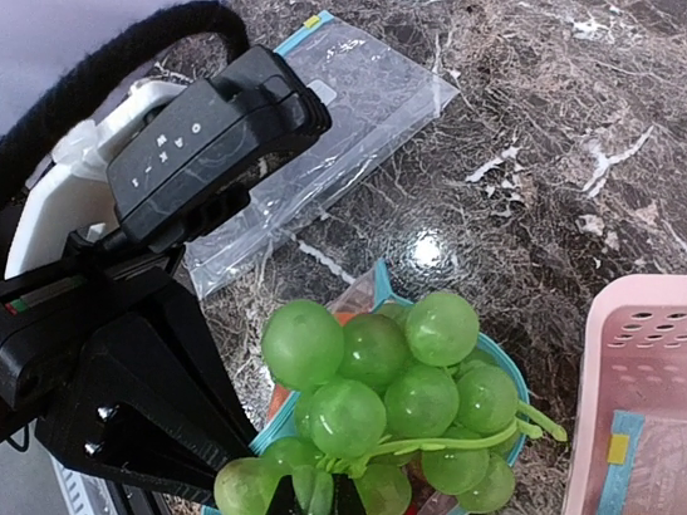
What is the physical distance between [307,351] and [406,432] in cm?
3.1

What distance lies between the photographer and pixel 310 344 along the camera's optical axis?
8.8cm

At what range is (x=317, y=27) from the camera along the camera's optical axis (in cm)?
35.8

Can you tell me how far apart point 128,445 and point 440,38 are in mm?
329

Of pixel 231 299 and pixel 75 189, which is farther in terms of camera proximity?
pixel 231 299

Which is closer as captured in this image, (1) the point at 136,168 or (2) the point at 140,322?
(1) the point at 136,168

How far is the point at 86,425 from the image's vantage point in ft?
0.355

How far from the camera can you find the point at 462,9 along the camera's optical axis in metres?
0.302

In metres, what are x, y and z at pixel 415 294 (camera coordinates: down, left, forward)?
(0.021, -0.041, 0.242)

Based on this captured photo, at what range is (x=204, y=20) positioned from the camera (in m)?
0.068

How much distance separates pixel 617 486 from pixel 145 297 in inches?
8.62

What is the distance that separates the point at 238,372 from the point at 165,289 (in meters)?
0.155

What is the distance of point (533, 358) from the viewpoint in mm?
204

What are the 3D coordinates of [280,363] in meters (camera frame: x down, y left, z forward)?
(0.022, 0.013, 0.088)

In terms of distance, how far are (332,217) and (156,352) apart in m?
0.185

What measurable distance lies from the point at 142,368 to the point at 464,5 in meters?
0.345

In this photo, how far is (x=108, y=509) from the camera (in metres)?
0.270

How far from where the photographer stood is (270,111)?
8.3cm

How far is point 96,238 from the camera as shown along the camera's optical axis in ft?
0.393

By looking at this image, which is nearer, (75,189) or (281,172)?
(75,189)

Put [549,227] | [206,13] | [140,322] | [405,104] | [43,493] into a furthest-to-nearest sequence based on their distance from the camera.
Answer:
[43,493]
[405,104]
[549,227]
[140,322]
[206,13]

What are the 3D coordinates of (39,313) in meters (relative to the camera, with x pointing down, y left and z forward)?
(0.013, 0.076, 0.089)

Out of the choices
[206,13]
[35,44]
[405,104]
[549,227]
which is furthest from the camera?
[35,44]
